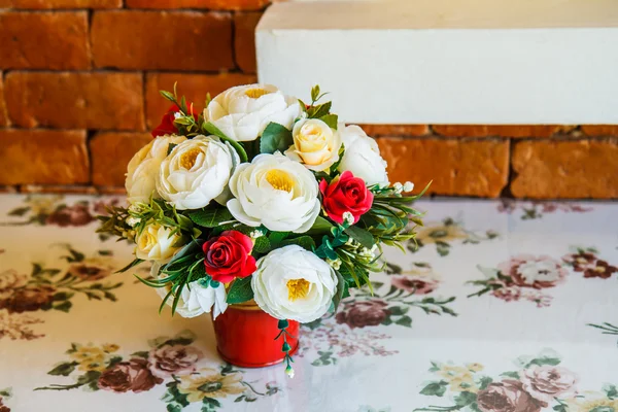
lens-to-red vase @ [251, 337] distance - 101.8 centimetres.
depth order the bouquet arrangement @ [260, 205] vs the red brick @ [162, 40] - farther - The red brick.
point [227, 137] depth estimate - 95.6 centimetres.
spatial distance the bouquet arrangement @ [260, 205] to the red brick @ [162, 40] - 48.6 centimetres.
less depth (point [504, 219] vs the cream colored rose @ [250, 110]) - The cream colored rose @ [250, 110].
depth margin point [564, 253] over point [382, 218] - 25.4 centimetres.
